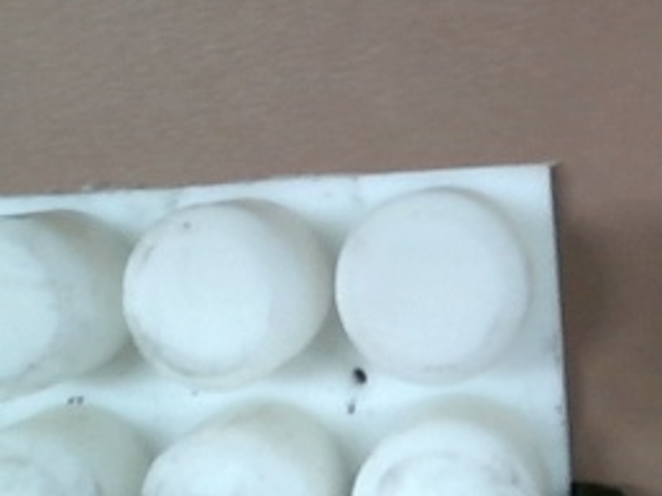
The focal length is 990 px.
Need depth of point (113, 443) from the camera. I need it in meters. Just the number.
Answer:
0.157
distance from point (49, 98) to point (348, 42), in meters? Just the number.
Answer:
0.053
Work out how far point (453, 1) is from point (111, 377). I need it in meters. Just the number.
Answer:
0.080
what is distance between point (586, 320) and point (113, 443)
I need it in meters. Just the number.
Answer:
0.074
For this image, is point (348, 42) less than 0.063 m away from the camera? (Y/N)
Answer:
N.
How far does point (49, 98) lie from the point of view of this shot, in meters? Just the number.
Answer:
0.173
